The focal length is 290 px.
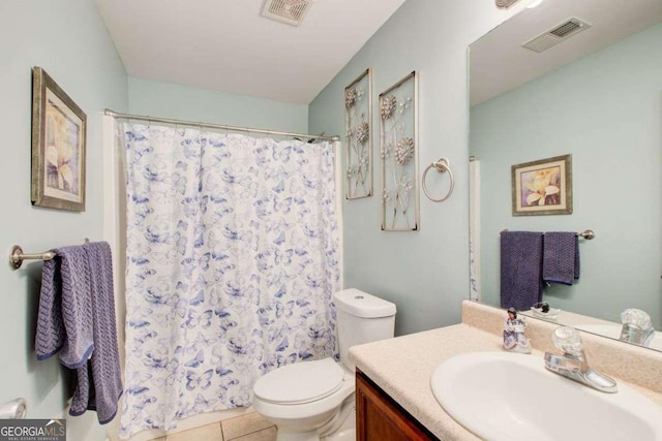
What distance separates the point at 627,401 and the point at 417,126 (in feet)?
3.81

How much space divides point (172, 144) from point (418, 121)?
143 cm

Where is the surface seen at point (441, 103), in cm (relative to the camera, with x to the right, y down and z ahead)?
(49, -52, 129)

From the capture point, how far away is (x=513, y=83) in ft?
3.36

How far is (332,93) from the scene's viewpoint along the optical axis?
91.0 inches

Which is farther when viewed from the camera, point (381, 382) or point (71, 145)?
point (71, 145)

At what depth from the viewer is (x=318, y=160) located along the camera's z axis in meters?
2.19

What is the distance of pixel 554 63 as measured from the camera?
901 mm

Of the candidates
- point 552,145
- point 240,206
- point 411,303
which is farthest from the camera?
point 240,206

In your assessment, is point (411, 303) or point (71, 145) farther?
point (411, 303)

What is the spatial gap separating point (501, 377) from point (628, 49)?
0.94 metres

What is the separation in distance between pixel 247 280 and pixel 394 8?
1.80 m

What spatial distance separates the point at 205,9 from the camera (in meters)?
1.55

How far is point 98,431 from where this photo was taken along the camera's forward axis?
1497mm

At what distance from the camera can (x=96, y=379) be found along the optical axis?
1053mm

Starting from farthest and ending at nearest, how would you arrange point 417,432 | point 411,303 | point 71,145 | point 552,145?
point 411,303, point 71,145, point 552,145, point 417,432

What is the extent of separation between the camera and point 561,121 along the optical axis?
0.89 m

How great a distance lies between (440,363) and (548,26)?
1107 mm

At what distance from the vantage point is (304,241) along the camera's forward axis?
7.01 ft

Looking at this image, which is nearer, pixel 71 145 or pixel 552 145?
pixel 552 145

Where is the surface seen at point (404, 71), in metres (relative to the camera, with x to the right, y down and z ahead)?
(0.38, -0.77, 1.50)

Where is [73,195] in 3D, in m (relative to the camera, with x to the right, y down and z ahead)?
(-1.02, -0.10, 1.15)

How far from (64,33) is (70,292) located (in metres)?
0.97
